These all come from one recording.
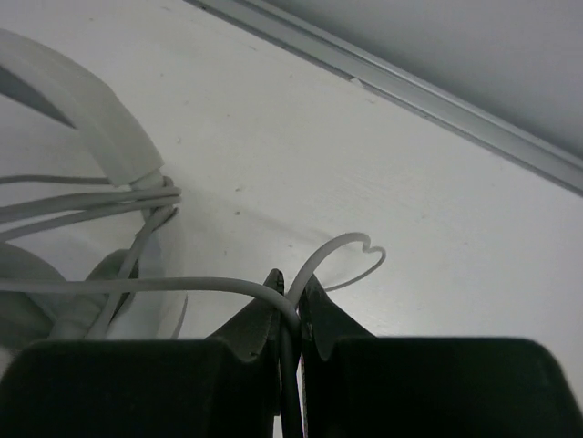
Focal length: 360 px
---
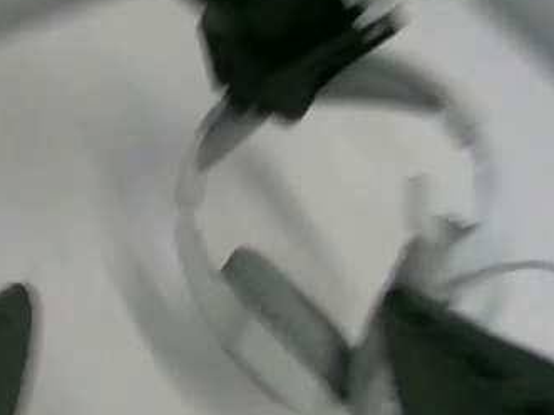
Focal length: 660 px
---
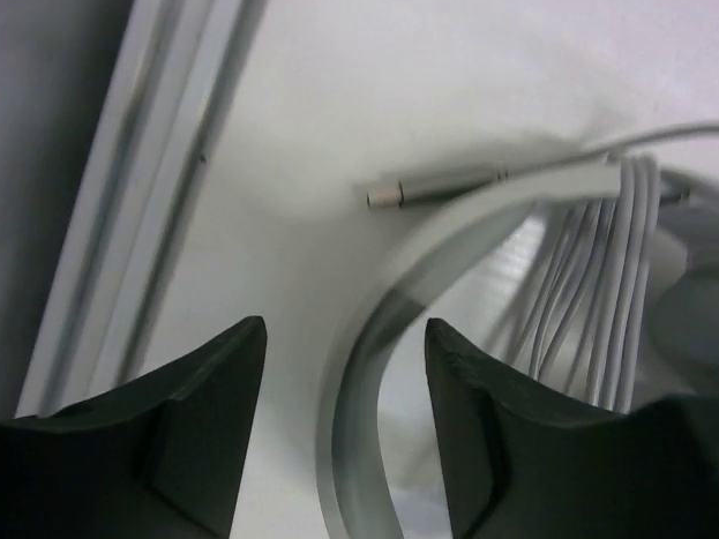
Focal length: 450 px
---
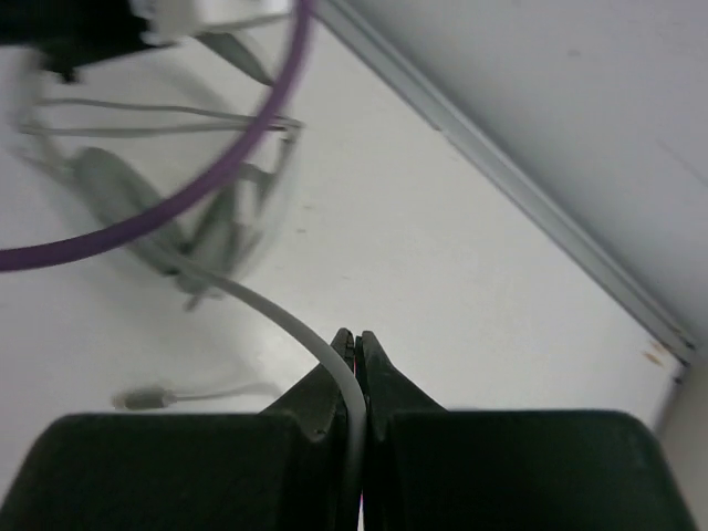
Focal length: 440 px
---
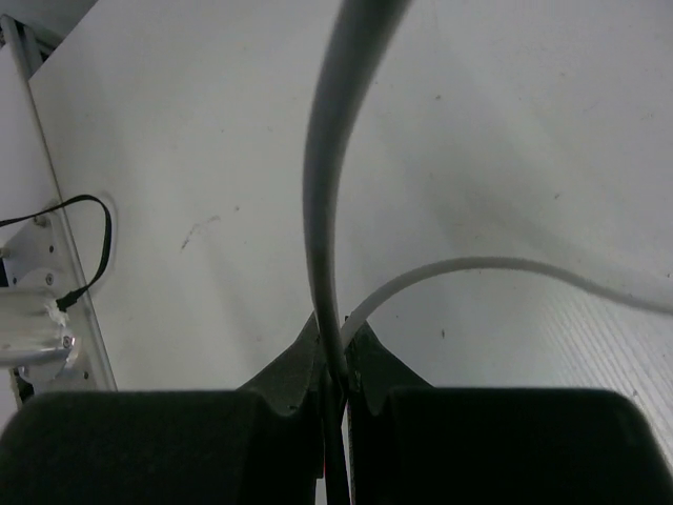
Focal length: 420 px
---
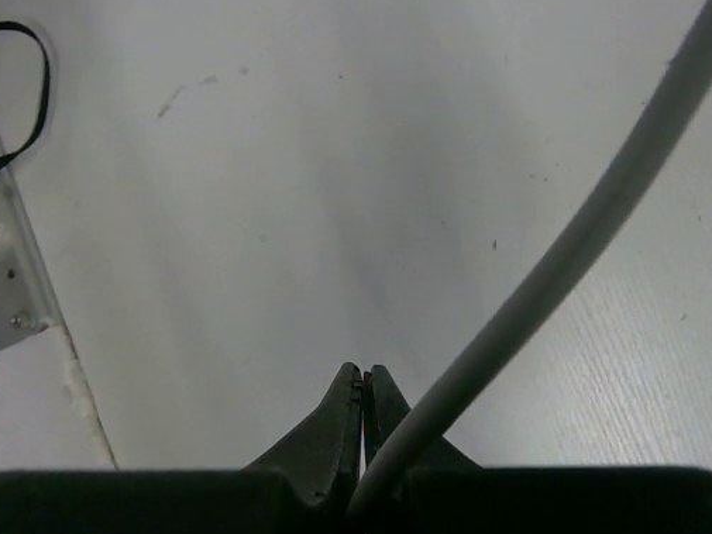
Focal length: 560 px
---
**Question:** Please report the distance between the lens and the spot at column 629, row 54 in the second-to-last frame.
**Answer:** 20.0cm

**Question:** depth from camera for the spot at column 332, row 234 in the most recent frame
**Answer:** 29.4cm

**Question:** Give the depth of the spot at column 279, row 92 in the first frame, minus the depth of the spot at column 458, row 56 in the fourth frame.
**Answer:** -9.4cm

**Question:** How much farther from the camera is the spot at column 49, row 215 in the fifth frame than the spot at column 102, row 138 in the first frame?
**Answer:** 22.8cm

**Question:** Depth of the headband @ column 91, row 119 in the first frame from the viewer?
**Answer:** 13.8cm

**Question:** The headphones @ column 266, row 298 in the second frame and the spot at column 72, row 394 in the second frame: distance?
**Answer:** 22.1cm

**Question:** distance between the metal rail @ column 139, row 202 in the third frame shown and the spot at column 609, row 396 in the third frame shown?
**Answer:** 18.3cm

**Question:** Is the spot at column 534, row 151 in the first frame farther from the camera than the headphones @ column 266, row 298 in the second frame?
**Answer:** Yes

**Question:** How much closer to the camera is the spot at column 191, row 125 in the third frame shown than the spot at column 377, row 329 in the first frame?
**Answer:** 23.6cm

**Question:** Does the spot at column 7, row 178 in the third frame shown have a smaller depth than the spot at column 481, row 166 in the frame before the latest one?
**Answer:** Yes

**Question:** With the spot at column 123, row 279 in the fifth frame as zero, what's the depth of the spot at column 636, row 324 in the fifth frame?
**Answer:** -14.7cm

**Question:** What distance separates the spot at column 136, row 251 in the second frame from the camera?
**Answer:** 56.8cm

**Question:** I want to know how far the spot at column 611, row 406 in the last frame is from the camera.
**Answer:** 25.5cm

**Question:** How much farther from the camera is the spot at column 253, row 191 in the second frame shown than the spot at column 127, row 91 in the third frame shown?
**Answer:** 44.5cm

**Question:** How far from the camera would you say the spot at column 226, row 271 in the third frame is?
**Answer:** 18.0cm

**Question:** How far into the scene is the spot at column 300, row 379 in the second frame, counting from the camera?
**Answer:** 35.7cm

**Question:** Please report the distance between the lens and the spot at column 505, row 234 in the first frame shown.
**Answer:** 43.7cm

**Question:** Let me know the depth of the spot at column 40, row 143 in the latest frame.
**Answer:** 34.6cm

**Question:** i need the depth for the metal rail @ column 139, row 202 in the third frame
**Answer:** 18.0cm

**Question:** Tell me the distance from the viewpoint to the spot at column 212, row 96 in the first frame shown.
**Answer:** 41.9cm

